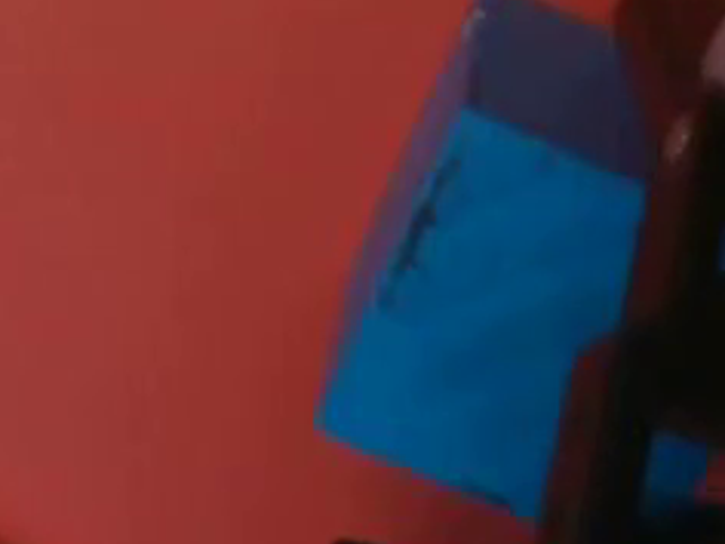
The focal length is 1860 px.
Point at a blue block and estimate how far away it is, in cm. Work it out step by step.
Pixel: (477, 302)
Opposite edges: (411, 469), (598, 31)
Span in pixels = √((598 − 411)² + (469 − 31)²) = 476 px
Actual span ≈ 6.4 cm
Distance = focal length × actual span ÷ span in pixels = 1860 × 6.4 ÷ 476 = 25.0 cm
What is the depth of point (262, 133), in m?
0.276
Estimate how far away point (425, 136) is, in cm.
24.5
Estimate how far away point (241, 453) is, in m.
0.308
